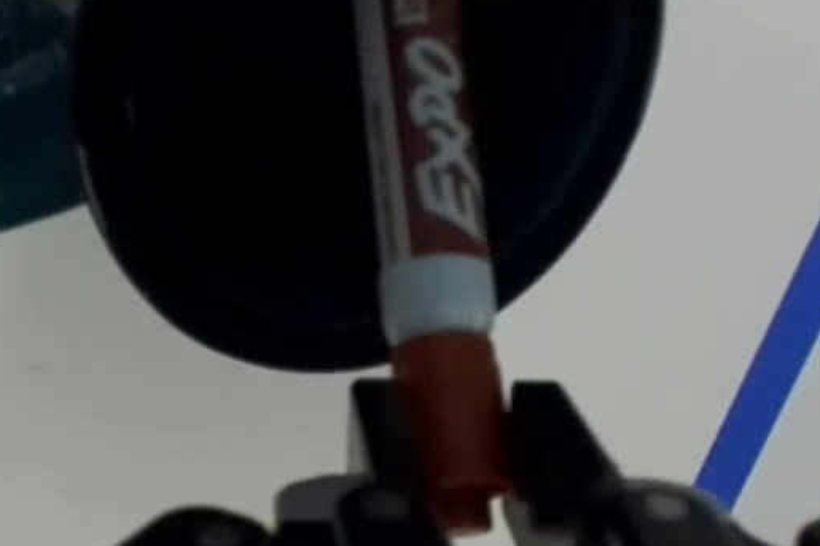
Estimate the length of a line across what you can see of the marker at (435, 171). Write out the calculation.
Real size ≈ 1.6 cm
Endpoints: (373, 178), (477, 167)
Apparent size = sqrt((477 - 373)^2 + (178 - 167)^2) = 105 px
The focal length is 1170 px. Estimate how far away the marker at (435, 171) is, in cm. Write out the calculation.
Depth = focal length * real size / apparent size = 1170 * 1.6 / 105 = 17.8 cm
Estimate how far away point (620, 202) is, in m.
0.33
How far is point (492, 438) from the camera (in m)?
0.16
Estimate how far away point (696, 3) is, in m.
0.31
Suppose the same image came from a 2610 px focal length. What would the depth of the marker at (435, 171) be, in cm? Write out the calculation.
Depth = focal length * real size / apparent size = 2610 * 1.6 / 105 = 39.8 cm
